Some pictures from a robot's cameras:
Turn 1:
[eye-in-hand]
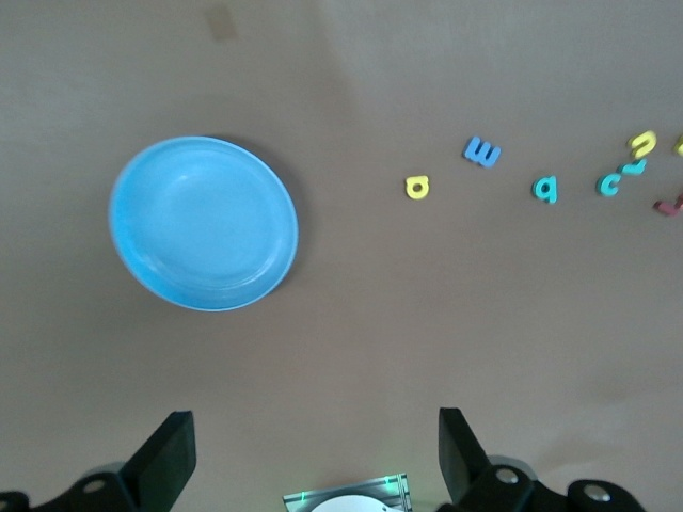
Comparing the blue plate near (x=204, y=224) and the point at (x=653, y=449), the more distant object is the point at (x=653, y=449).
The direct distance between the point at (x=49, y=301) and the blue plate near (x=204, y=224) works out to 22.0 cm.
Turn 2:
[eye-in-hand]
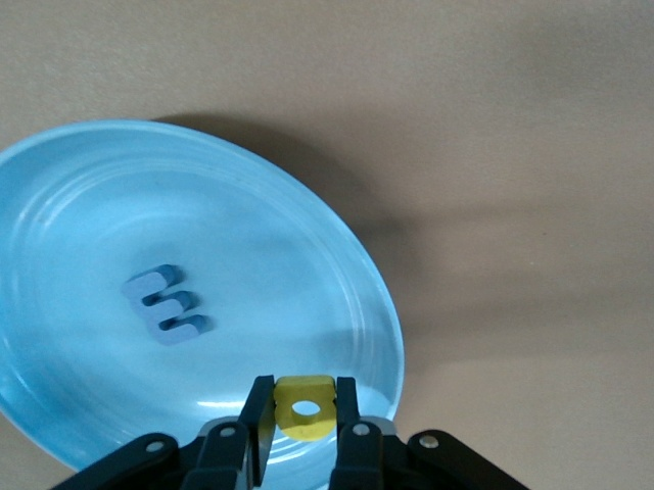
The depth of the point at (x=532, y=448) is 20.0 cm.
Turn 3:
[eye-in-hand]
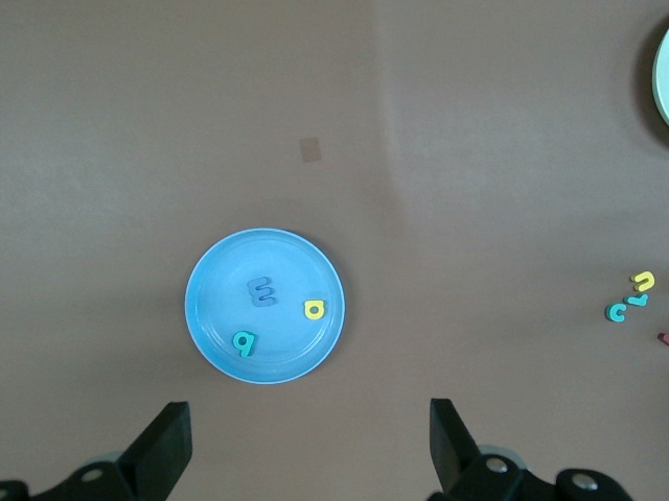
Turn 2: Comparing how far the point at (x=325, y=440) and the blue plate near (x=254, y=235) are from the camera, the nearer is the blue plate near (x=254, y=235).
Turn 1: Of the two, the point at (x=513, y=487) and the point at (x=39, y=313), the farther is the point at (x=39, y=313).
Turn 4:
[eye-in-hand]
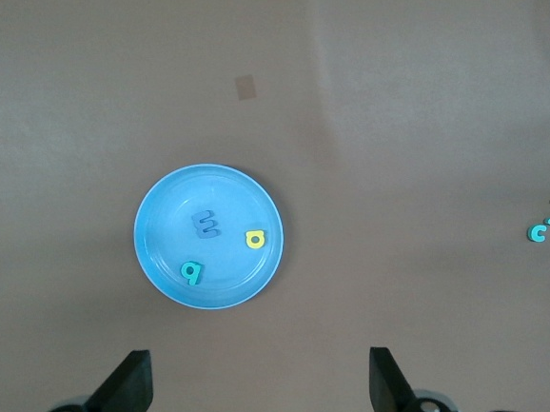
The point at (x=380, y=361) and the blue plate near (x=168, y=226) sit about 42.1 cm from each other.
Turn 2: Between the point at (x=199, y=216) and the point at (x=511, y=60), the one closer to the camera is the point at (x=511, y=60).
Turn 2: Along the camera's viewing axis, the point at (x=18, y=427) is 19.4 cm out.
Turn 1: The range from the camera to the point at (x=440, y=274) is 51.4 cm.
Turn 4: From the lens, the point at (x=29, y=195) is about 51.1 cm away.
